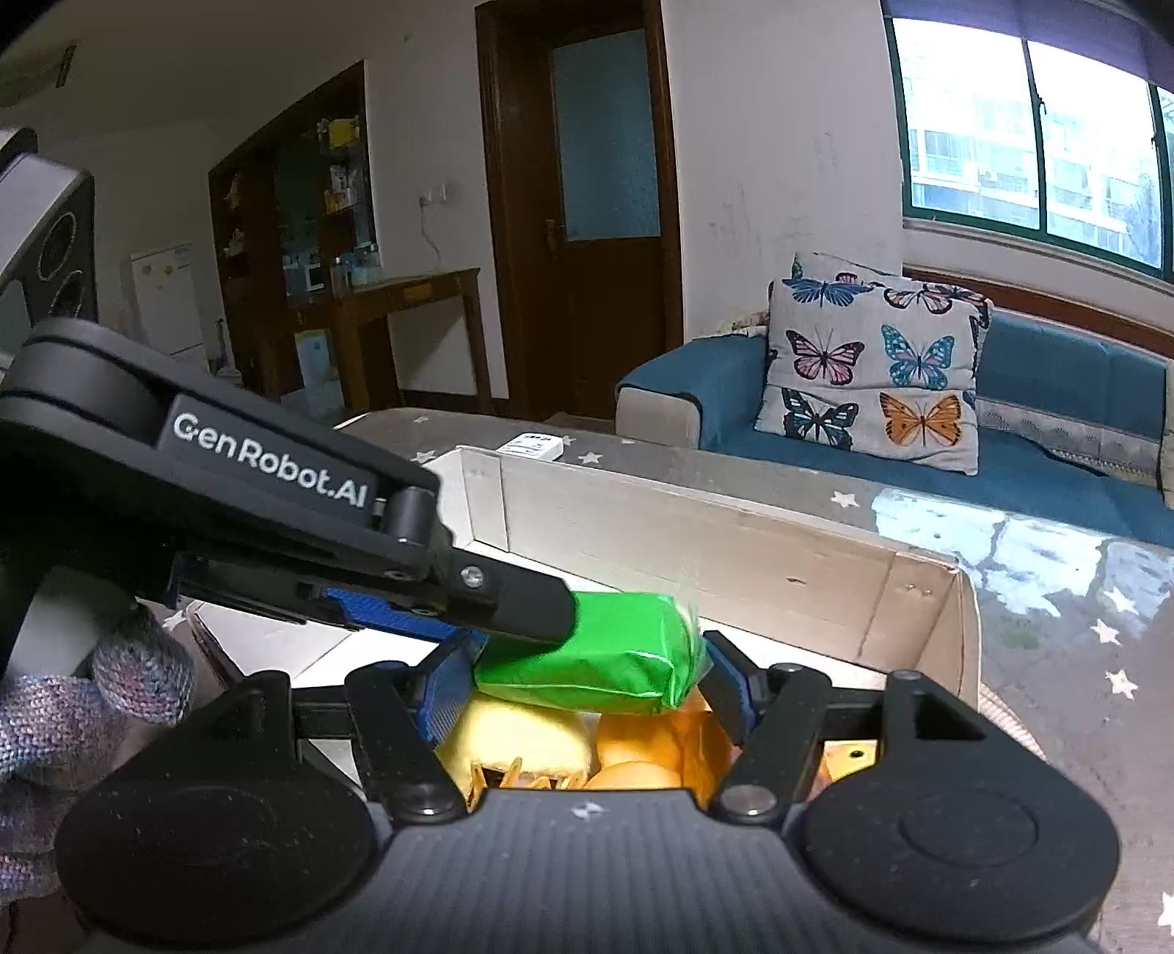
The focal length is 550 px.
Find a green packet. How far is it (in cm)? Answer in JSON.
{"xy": [633, 657], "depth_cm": 12.8}
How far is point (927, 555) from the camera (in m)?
0.201
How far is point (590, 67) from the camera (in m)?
1.865
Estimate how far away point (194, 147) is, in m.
2.870
